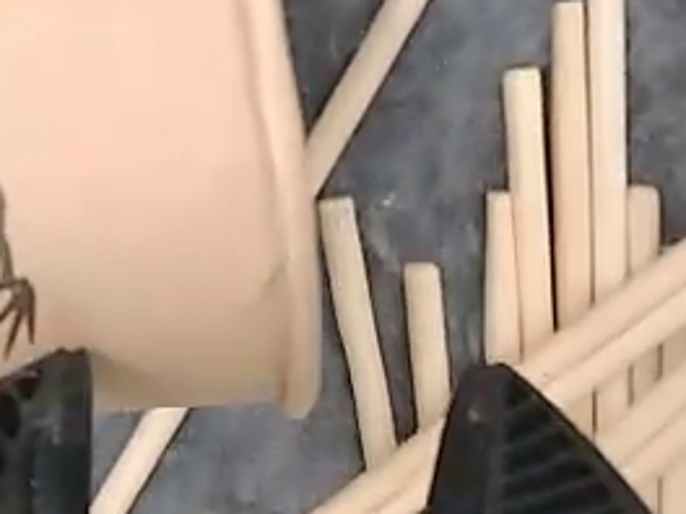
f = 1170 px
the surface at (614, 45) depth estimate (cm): 18.6
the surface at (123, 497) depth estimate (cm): 18.5
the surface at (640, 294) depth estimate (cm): 19.0
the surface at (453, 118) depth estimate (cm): 18.6
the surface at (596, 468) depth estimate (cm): 11.6
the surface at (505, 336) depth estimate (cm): 19.1
